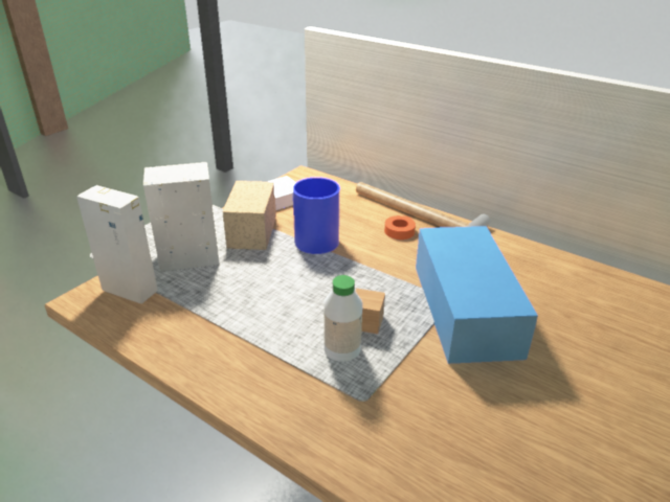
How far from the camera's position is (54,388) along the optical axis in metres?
1.89

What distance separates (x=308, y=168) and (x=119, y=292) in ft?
1.86

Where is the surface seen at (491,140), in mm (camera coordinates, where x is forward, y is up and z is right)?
(1080, 208, 295)

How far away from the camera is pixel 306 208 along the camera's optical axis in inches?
38.72

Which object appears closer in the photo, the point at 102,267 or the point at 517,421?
the point at 517,421

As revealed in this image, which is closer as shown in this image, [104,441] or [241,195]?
[241,195]

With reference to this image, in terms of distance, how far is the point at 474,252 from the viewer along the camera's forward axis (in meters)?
0.90

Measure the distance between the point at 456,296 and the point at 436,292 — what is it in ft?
0.20

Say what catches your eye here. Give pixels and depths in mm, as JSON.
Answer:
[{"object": "bottle", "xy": [342, 320], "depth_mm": 763}, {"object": "hammer", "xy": [418, 209], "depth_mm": 1133}, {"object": "box", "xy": [118, 243], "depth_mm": 854}]

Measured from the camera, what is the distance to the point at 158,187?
0.90m

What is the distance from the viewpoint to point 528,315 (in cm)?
76.8

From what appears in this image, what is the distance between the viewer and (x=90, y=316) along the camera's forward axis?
2.908ft

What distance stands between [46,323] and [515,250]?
1818mm

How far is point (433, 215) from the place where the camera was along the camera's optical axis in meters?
1.11

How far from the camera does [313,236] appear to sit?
1.01 metres

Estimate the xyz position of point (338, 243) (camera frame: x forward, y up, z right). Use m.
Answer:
(1.056, 0.014, 0.007)

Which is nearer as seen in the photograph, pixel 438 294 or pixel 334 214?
pixel 438 294

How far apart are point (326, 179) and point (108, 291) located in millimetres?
415
